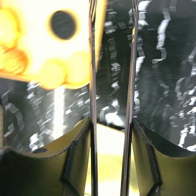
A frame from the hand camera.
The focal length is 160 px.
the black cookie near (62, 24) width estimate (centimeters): 4.6
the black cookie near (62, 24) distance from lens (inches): 10.6
